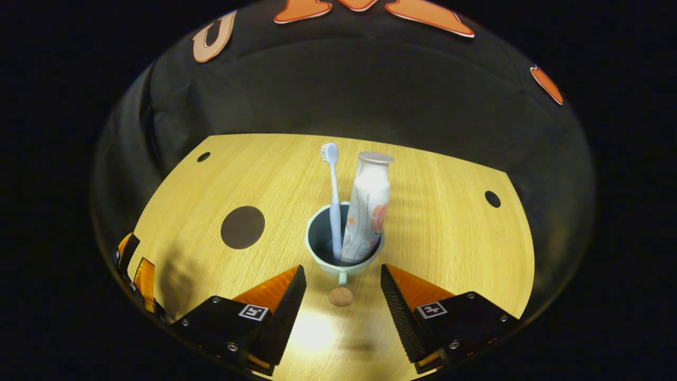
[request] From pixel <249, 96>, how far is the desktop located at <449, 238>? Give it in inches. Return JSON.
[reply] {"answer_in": 22.1}
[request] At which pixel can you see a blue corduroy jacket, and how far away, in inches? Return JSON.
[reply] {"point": null, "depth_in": null}
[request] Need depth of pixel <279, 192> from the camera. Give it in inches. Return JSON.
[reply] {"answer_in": 10.9}
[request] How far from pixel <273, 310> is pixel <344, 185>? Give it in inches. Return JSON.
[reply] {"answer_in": 9.4}
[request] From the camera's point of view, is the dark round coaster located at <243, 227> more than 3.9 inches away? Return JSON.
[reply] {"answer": true}
